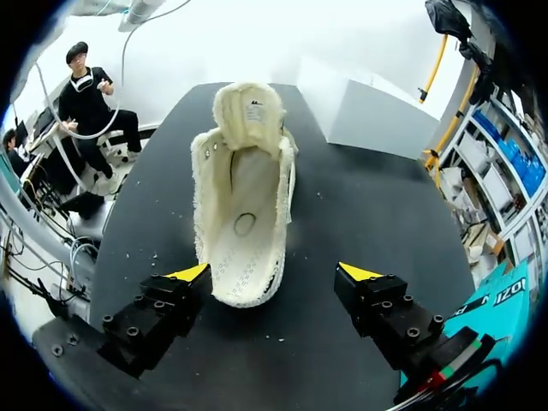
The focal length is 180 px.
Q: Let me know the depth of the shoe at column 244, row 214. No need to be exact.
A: roughly 0.21 metres
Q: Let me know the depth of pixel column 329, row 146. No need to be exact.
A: roughly 0.33 metres
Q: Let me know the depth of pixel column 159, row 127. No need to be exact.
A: roughly 0.33 metres
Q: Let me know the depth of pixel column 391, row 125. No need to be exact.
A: roughly 0.30 metres
